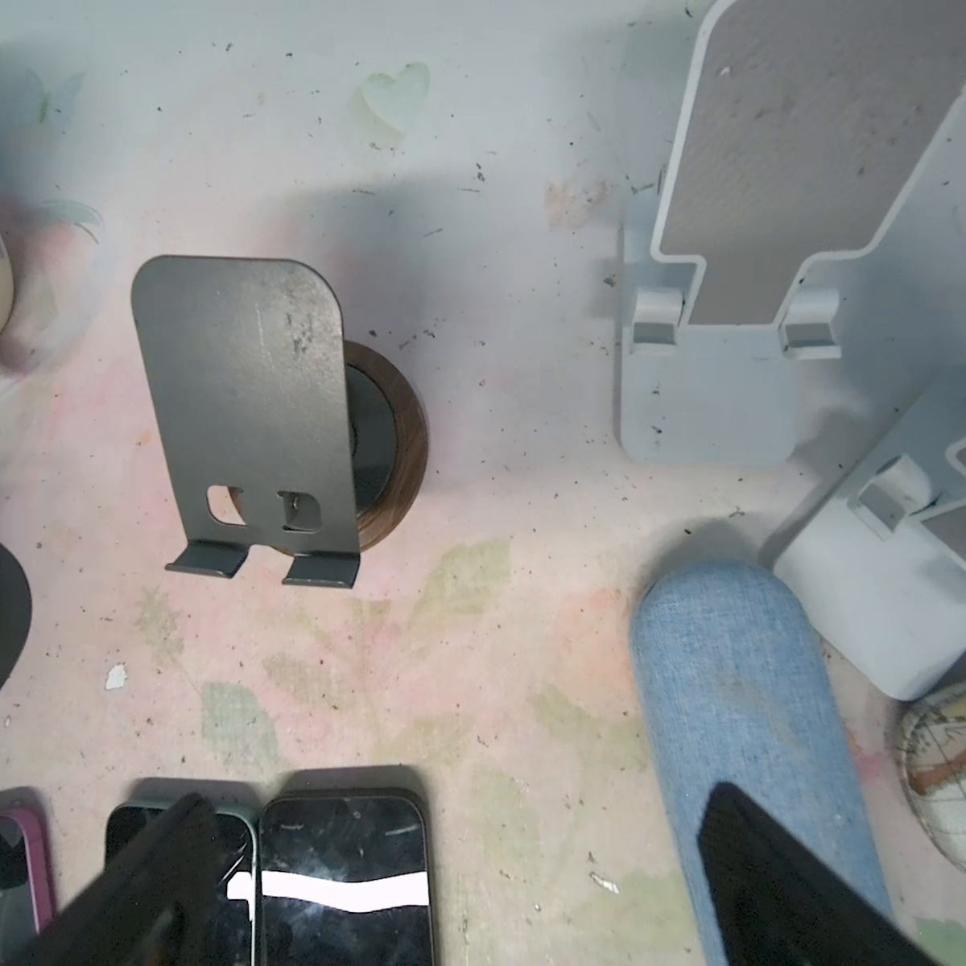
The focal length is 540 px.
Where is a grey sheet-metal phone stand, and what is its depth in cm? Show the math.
Location: (236, 319)
Opposite edges: (233, 258), (273, 546)
Span in the image = √((273 - 233)² + (546 - 258)²) = 291 px
True span ≈ 9.1 cm
Depth = focal length · true span / span in the image = 540 · 9.1 / 291 = 16.9 cm
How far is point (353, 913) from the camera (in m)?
0.220
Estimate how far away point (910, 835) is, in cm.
20.0
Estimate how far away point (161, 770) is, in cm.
24.7
